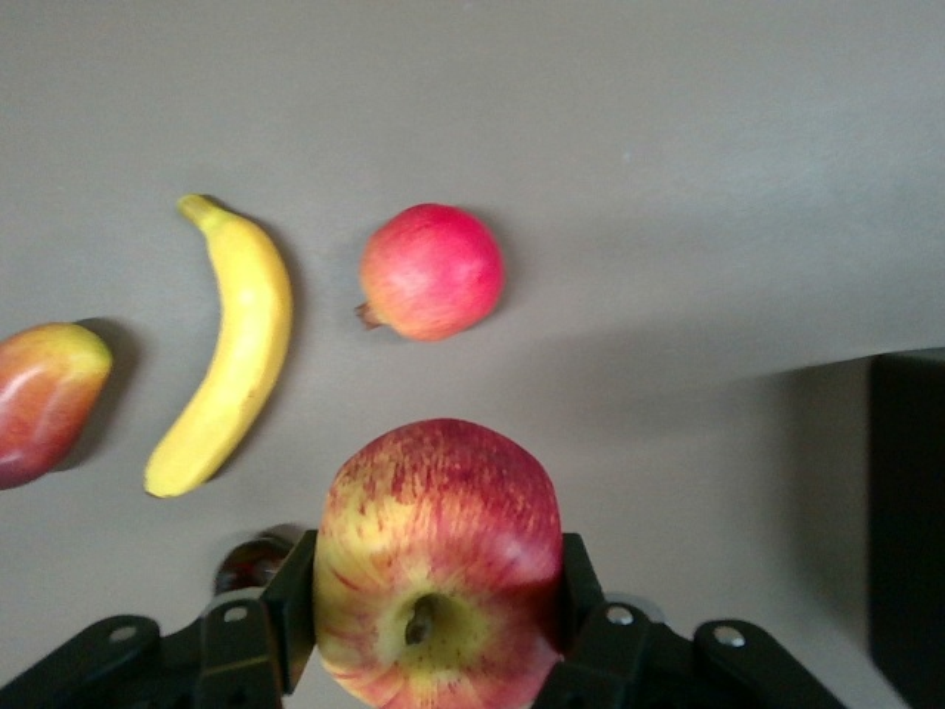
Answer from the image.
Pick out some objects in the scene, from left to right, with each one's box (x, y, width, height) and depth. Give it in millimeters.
yellow banana: [145, 195, 147, 303]; 329 mm
black box: [868, 349, 77, 360]; 335 mm

